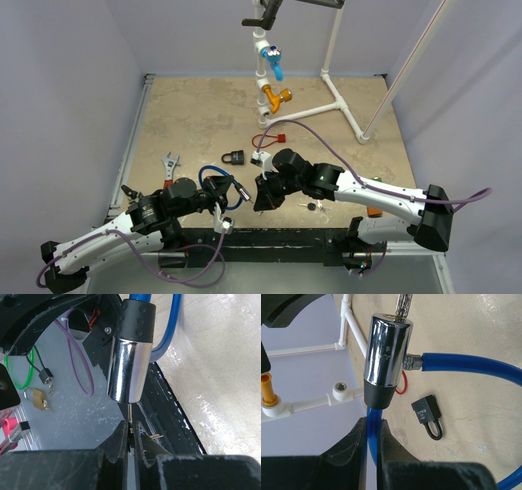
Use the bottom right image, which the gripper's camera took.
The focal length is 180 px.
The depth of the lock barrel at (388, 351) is 10 centimeters.
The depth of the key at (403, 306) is 10 centimeters.
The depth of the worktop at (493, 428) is 26 centimeters.
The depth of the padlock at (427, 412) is 34 centimeters.
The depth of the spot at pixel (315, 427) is 69 centimeters.
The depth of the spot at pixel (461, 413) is 30 centimeters.
